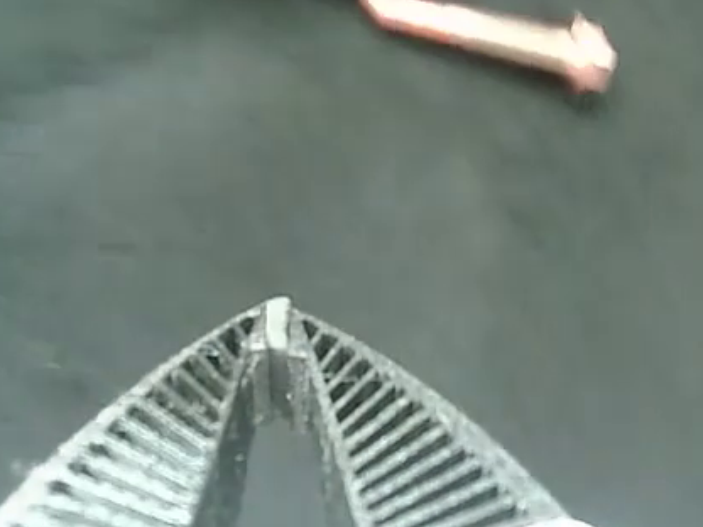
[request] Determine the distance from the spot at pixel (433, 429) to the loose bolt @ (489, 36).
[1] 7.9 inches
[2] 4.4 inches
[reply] [1]
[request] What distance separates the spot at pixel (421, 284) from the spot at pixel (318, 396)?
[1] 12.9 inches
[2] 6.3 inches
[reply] [2]
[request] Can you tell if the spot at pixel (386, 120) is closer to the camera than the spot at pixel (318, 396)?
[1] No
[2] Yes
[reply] [1]
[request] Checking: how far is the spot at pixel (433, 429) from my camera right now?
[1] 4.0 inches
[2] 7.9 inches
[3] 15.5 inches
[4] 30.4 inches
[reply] [1]
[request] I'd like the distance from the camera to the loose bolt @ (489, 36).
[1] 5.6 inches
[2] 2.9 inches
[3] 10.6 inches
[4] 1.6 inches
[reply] [3]
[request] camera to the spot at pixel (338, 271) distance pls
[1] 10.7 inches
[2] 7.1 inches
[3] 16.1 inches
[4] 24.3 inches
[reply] [1]
